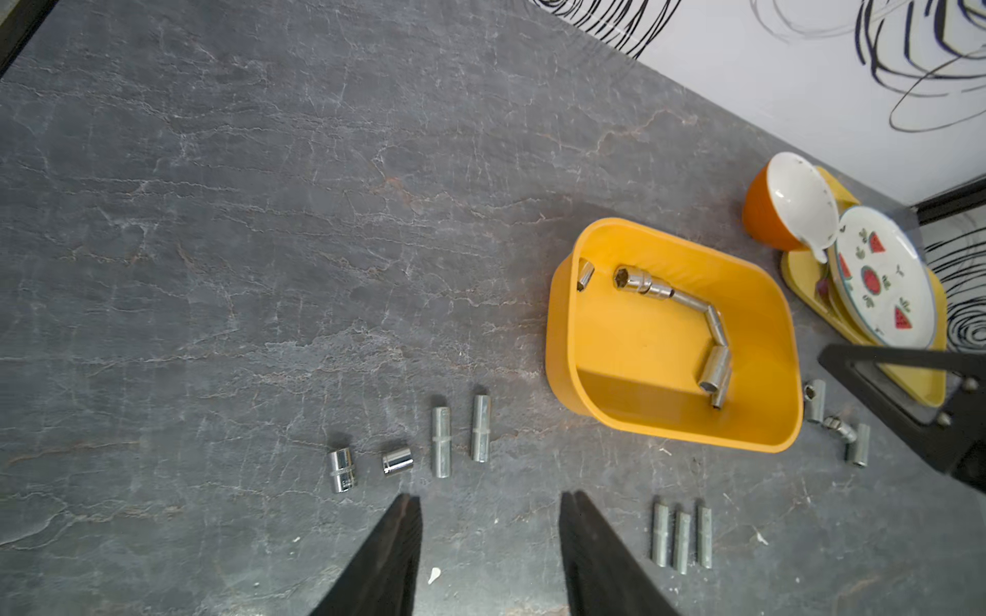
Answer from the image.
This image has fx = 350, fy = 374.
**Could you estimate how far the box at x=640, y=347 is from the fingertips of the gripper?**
29.8 cm

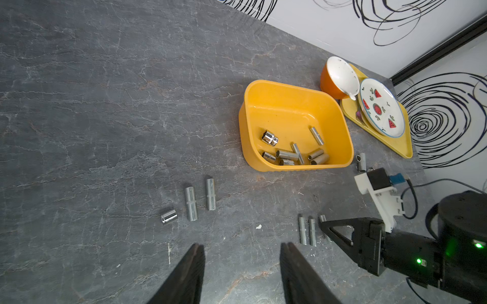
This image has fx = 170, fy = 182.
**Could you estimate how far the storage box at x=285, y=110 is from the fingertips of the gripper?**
35.4 cm

